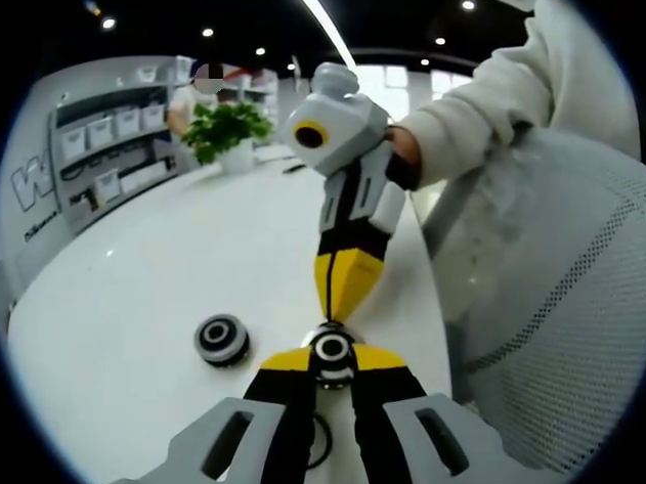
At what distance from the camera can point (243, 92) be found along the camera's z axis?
106.62 inches

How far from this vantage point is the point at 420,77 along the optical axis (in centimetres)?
360.3

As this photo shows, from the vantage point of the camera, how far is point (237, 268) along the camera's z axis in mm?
234

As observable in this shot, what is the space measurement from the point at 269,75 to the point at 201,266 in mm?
5074

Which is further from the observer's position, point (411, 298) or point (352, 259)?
point (411, 298)

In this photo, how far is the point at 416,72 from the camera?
356.9 cm

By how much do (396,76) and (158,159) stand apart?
4987mm

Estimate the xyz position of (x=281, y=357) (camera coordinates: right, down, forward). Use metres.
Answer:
(-0.020, 0.054, 0.091)

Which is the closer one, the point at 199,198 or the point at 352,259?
the point at 352,259

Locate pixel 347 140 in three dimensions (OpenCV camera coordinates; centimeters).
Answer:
(1.8, -7.7, 15.2)

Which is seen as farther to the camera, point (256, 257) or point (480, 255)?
point (256, 257)

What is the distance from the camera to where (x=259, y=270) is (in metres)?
0.230

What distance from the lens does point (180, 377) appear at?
11.5cm

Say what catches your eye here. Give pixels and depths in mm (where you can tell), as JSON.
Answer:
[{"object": "mesh chair", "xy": [568, 334]}, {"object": "wheel", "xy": [331, 347], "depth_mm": 122}]

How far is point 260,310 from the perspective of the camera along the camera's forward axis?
0.587ft

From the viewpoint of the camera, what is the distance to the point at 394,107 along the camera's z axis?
4.111 metres

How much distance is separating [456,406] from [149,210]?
2.524 feet

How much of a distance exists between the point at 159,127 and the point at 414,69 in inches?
202.85
